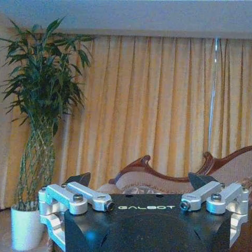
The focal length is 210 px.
<question>Next: the potted plant at (34, 157) or the surface at (207, 123), which is closer to the camera?</question>
<answer>the potted plant at (34, 157)</answer>
<question>What's the camera depth reading for the surface at (13, 130)? Answer in cm. A rough figure will do.</question>
<answer>267 cm</answer>
<question>From the camera's point of view, is the surface at (9, 234) or the surface at (139, 63) farther away?</question>
<answer>the surface at (139, 63)</answer>
<question>Give me the direct distance from the surface at (13, 130) to the surface at (183, 175). Answer in cm. A rough figure will do.</question>
<answer>220 cm</answer>
